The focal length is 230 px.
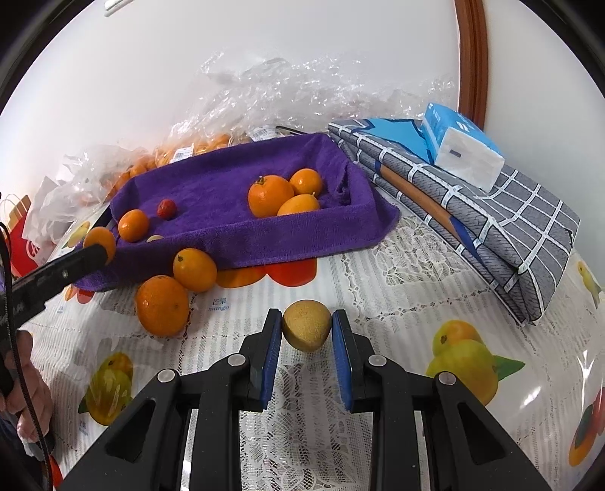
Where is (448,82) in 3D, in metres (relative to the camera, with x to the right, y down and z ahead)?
(0.341, -0.422, 0.363)

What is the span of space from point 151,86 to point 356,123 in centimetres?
45.3

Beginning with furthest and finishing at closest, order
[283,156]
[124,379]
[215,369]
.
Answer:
1. [283,156]
2. [124,379]
3. [215,369]

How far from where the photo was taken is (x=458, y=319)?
0.131m

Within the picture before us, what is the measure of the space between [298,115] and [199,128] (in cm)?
20.0

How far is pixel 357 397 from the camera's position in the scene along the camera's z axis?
0.064 metres

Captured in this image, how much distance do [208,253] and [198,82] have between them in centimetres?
43.0

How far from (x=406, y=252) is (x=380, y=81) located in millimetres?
431

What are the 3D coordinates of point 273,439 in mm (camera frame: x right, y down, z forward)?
(-17, 94, 92)

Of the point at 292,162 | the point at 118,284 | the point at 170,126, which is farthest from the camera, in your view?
the point at 170,126

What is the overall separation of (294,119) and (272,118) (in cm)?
4.3

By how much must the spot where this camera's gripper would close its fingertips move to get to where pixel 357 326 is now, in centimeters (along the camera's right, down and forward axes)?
(3.0, 0.7, 0.9)

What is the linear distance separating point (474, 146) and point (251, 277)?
270 mm

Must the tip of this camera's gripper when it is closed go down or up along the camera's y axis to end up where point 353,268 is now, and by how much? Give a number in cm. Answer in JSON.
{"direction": "up", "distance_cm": 2.8}

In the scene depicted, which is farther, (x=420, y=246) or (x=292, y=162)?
(x=292, y=162)

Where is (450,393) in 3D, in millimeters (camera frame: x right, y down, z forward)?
(47, 45, 56)

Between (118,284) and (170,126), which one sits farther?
(170,126)

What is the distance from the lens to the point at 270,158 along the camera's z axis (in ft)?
1.017

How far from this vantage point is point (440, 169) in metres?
0.229

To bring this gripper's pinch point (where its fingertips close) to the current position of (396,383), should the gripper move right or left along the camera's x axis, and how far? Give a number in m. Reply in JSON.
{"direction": "right", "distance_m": 0.028}

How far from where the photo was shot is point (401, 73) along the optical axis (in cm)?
36.2

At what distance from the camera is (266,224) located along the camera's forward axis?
16.2cm

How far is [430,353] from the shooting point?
0.118 m

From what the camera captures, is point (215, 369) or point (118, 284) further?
point (118, 284)

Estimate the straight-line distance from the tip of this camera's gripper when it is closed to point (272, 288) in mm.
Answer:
48

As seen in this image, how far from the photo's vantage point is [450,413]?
48mm

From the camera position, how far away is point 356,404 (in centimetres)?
6.4
